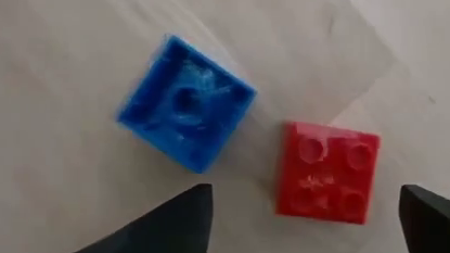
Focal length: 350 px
> Using screen coordinates where y increases downward, is the dy needed to move a cursor from the blue block at [185, 103] to the red block at [328, 174] positive or negative?
Positive.
> With x increasing to the right across the image, is the x-coordinate of the blue block at [185, 103] greater than that of the red block at [328, 174]?
No.
> Camera's view: is rightward or leftward the way to push the red block at [328, 174] so it ends up touching the blue block at [185, 103]?
Leftward.
